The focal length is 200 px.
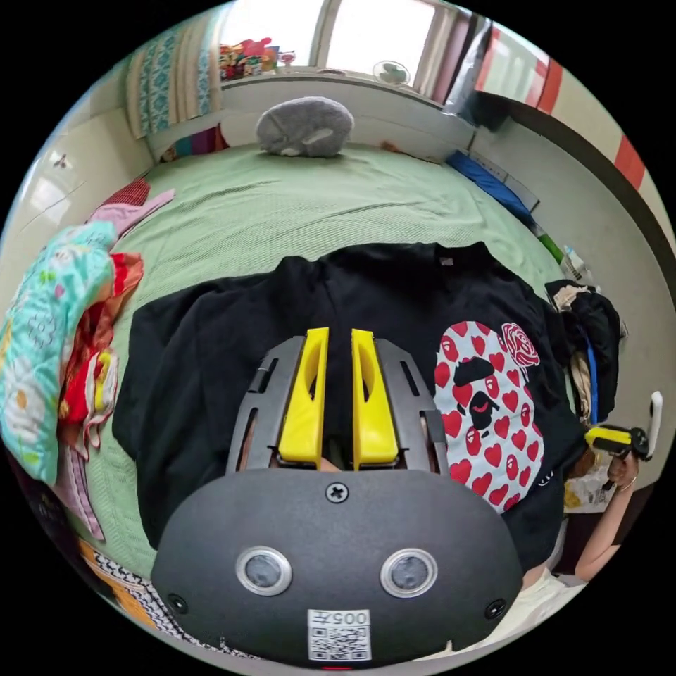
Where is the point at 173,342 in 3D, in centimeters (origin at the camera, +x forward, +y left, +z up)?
(20.7, 22.4, 0.1)

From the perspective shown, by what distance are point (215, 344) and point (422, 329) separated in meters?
0.312

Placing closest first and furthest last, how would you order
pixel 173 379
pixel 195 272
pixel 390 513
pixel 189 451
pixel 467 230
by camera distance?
pixel 390 513 → pixel 189 451 → pixel 173 379 → pixel 195 272 → pixel 467 230

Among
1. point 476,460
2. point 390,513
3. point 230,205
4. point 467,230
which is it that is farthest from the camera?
point 467,230

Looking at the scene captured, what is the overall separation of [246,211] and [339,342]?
424mm

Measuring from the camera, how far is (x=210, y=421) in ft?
0.608

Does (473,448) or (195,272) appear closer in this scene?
(473,448)

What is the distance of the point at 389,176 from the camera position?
624 mm

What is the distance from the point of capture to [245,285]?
0.273 meters

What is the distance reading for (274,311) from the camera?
26.0 centimetres

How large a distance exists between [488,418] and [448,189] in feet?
3.174

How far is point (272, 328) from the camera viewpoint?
0.249m

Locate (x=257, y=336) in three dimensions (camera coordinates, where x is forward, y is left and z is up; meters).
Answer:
(0.241, 0.108, 0.009)

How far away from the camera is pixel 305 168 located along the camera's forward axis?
568 millimetres

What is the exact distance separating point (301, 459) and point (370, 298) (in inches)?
10.99

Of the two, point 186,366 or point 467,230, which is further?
point 467,230

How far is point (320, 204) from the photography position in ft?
1.401

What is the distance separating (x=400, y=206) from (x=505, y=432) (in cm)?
61.5

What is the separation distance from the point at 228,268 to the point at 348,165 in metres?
0.747

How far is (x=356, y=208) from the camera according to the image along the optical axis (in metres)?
0.439

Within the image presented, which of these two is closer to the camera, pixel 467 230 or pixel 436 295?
pixel 436 295

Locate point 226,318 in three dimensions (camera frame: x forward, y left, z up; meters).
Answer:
(0.244, 0.158, 0.034)

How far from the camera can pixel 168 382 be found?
186 millimetres
